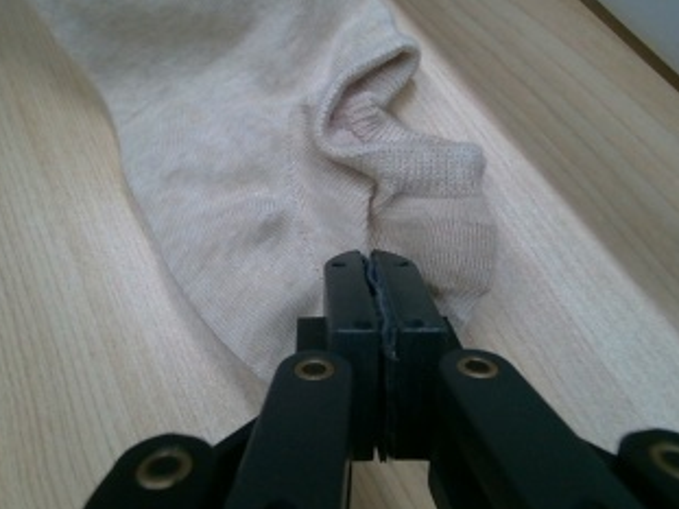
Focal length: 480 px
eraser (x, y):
eraser not visible
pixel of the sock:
x=236, y=138
